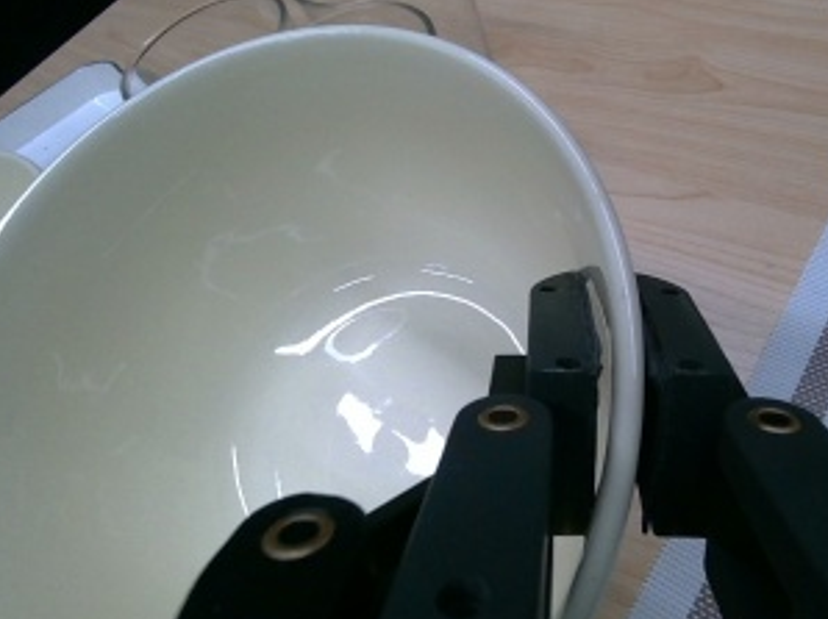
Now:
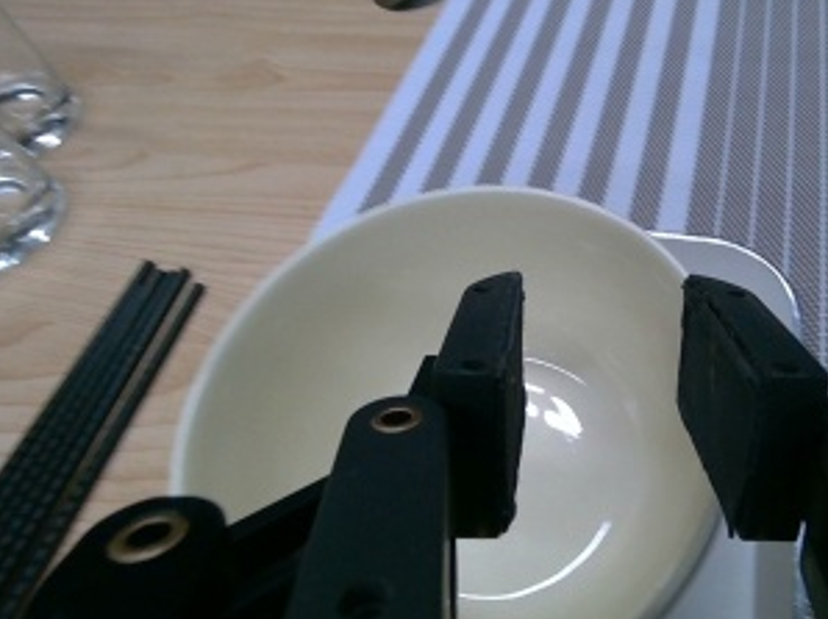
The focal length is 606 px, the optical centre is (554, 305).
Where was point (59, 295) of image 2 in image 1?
hidden
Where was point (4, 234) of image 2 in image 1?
hidden
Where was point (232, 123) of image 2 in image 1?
[667, 134]
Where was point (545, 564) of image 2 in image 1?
out of view
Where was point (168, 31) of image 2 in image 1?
[583, 9]
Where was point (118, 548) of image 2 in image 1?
on the gripper
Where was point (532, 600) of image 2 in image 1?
out of view
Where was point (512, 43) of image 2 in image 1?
out of view
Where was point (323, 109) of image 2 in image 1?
[779, 134]
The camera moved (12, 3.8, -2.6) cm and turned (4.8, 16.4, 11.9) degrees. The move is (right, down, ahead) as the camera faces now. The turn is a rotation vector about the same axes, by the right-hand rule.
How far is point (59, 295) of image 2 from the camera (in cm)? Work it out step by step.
In image 1: hidden, so can't triangulate
Depth by eye ≈ 25.0 cm
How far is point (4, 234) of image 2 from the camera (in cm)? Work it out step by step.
In image 1: hidden, so can't triangulate
Depth by eye ≈ 25.6 cm
